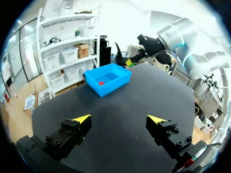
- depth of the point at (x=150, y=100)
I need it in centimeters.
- approx. 38.6 cm
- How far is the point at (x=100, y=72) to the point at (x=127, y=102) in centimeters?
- approx. 26.2 cm
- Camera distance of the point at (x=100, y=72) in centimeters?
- approx. 47.6 cm
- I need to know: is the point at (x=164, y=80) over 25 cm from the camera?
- yes
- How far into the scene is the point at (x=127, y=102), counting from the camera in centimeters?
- approx. 35.8 cm
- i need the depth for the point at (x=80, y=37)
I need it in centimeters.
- approx. 99.4 cm
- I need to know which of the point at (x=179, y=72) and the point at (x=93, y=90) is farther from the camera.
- the point at (x=179, y=72)
